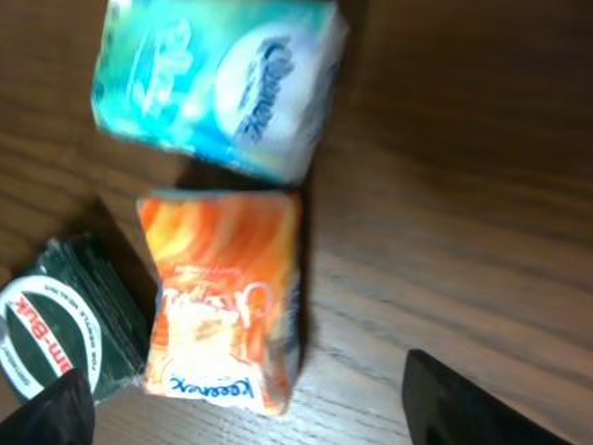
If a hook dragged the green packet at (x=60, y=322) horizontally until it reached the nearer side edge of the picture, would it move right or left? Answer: left
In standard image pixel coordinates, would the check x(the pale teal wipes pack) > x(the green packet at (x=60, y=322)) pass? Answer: yes
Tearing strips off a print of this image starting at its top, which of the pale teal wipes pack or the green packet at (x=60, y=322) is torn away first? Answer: the pale teal wipes pack
